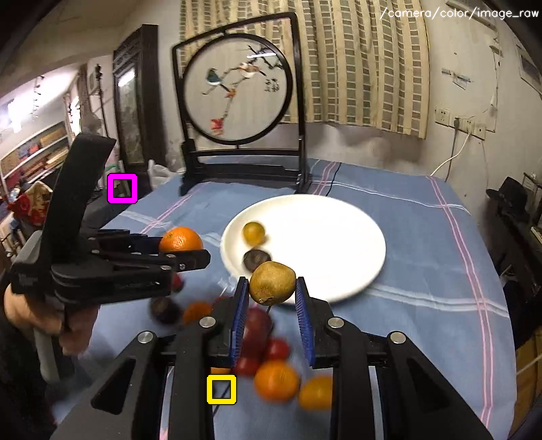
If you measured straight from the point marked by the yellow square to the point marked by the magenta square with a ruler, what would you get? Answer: Just about 82 in.
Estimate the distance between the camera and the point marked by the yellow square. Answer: Estimated at 7 in.
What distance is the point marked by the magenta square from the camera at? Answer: The depth is 63 in.
